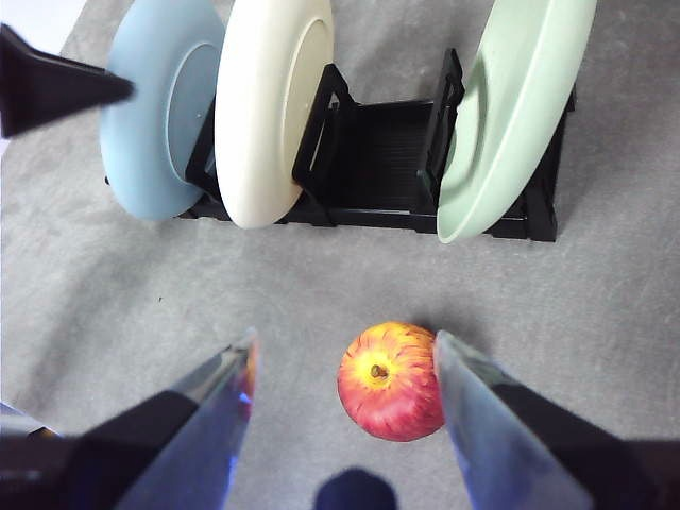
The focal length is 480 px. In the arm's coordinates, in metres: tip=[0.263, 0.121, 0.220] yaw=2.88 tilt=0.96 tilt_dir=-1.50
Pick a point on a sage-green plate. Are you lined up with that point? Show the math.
Sage-green plate: pixel (532, 47)
Where the gripper would land if it went straight down: (485, 445)
Offset right in the image ≈ 0.067 m
Offset up in the image ≈ 0.121 m
Image right, in the arm's axes = (cos(yaw), sin(yaw)) = (cos(2.88), sin(2.88)) = (-0.966, 0.259)
Image up, in the arm's axes = (-sin(yaw), cos(yaw)) = (-0.259, -0.966)
Move = offset right · image right + offset up · image up = 0.067 · (-0.966, 0.259) + 0.121 · (-0.259, -0.966) = (-0.096, -0.100) m
New position = tip + move = (0.263, 0.121) + (-0.096, -0.100) = (0.167, 0.021) m
Length of the move = √((-0.096)² + (-0.100)²) = 0.139 m
Lined up (within 0.02 m)? 0.139 ≥ 0.02, so no
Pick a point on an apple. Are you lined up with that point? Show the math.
Apple: pixel (388, 390)
Where the gripper would land if it went straight down: (485, 445)
Offset right in the image ≈ -0.040 m
Offset up in the image ≈ 0.023 m
Image right, in the arm's axes = (cos(yaw), sin(yaw)) = (cos(2.88), sin(2.88)) = (-0.966, 0.259)
Image up, in the arm's axes = (-sin(yaw), cos(yaw)) = (-0.259, -0.966)
Move = offset right · image right + offset up · image up = -0.040 · (-0.966, 0.259) + 0.023 · (-0.259, -0.966) = (0.033, -0.033) m
New position = tip + move = (0.263, 0.121) + (0.033, -0.033) = (0.296, 0.088) m
Length of the move = √(0.033² + (-0.033)²) = 0.047 m
Lined up (within 0.02 m)? 0.047 ≥ 0.02, so no
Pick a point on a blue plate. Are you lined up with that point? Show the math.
Blue plate: pixel (166, 48)
Where the gripper would land if it went straight down: (485, 445)
Offset right in the image ≈ -0.164 m
Offset up in the image ≈ 0.255 m
Image right, in the arm's axes = (cos(yaw), sin(yaw)) = (cos(2.88), sin(2.88)) = (-0.966, 0.259)
Image up, in the arm's axes = (-sin(yaw), cos(yaw)) = (-0.259, -0.966)
Move = offset right · image right + offset up · image up = -0.164 · (-0.966, 0.259) + 0.255 · (-0.259, -0.966) = (0.092, -0.289) m
New position = tip + move = (0.263, 0.121) + (0.092, -0.289) = (0.355, -0.168) m
Length of the move = √(0.092² + (-0.289)²) = 0.303 m
Lined up (within 0.02 m)? 0.303 ≥ 0.02, so no
